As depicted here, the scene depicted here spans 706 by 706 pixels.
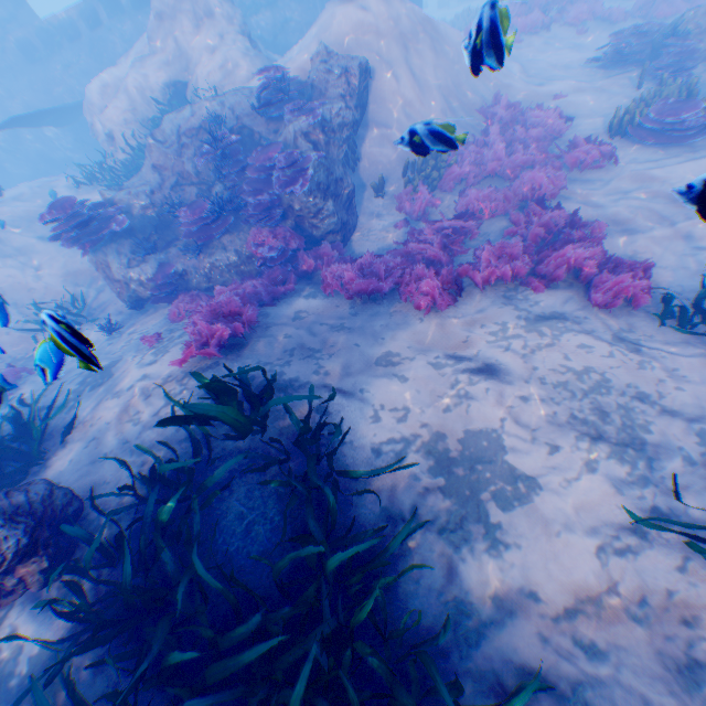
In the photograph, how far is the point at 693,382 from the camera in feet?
15.6

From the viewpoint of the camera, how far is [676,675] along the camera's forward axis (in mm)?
3008

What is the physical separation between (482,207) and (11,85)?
25.9 m

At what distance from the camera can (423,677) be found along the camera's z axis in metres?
3.24

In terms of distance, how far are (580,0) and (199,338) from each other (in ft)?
74.8

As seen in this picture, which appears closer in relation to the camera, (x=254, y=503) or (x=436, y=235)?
(x=254, y=503)

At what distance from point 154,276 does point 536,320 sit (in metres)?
8.75

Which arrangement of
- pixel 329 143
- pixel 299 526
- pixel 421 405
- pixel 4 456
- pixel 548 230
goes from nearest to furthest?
pixel 299 526 < pixel 421 405 < pixel 4 456 < pixel 548 230 < pixel 329 143

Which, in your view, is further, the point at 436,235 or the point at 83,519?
the point at 436,235

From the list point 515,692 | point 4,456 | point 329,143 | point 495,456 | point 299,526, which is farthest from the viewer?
point 329,143

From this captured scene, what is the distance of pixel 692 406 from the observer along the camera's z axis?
4.48 meters

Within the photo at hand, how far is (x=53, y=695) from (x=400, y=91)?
1370 cm

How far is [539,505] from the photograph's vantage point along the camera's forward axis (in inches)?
158

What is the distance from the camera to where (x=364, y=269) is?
23.8 ft

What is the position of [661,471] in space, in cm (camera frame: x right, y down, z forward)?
(350, 135, 400)

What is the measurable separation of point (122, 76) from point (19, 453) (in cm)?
1596

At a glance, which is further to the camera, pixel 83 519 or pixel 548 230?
pixel 548 230

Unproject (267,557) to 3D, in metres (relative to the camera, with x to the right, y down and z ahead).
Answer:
(-0.93, 2.23, 3.85)

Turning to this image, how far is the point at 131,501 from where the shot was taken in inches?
181

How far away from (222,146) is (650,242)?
9.65 metres

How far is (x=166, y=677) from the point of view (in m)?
3.11

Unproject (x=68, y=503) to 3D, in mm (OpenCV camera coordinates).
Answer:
(-3700, 1961, 4598)

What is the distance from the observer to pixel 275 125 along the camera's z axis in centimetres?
995
